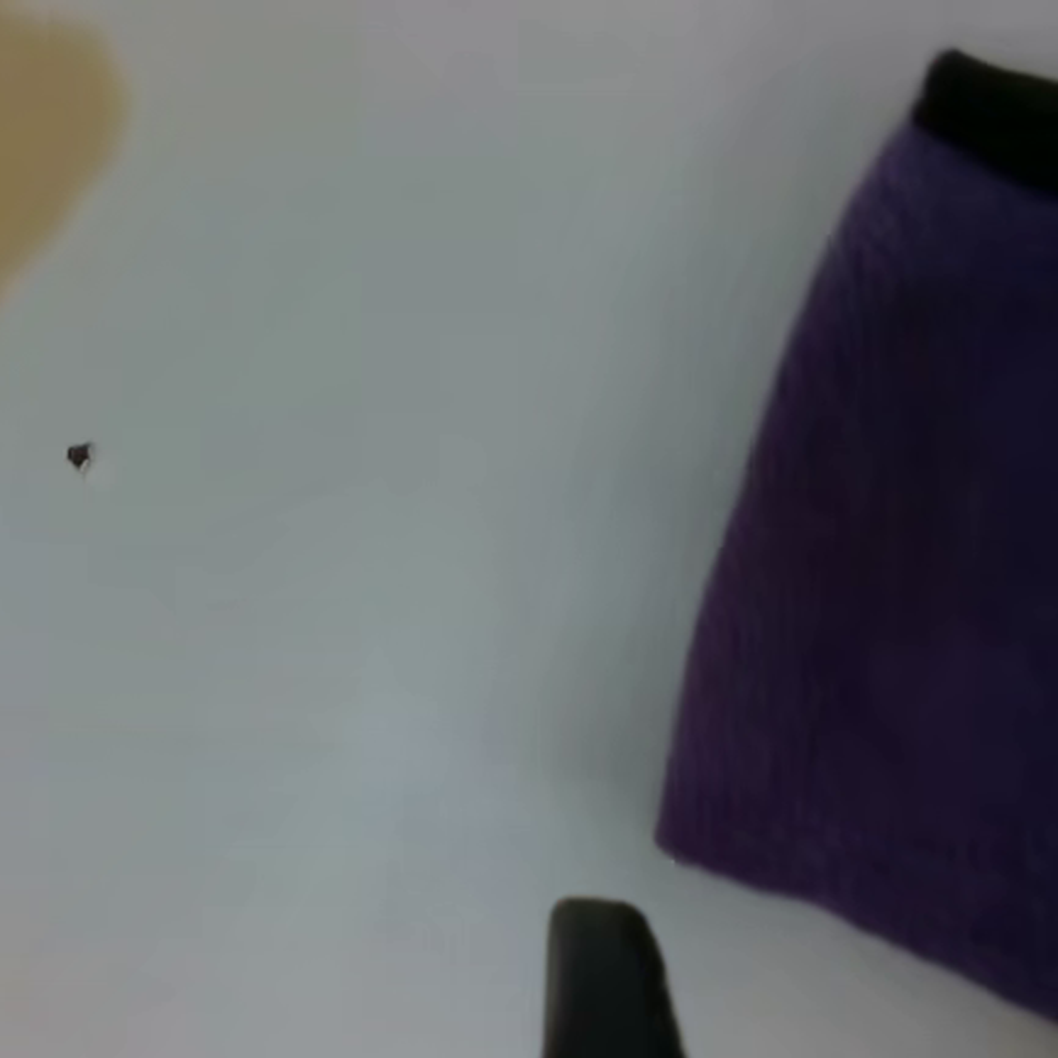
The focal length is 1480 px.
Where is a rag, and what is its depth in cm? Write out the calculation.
Location: (924, 563)
Edges: (900, 130), (900, 944)
Size in the image = 944 - 130 = 814 px
Actual size: about 11.0 cm
Distance = focal length * actual size / size in the image = 1480 * 11.0 / 814 = 20.0 cm
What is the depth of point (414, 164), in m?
0.223
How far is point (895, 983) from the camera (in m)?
0.216
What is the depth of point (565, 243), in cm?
22.0
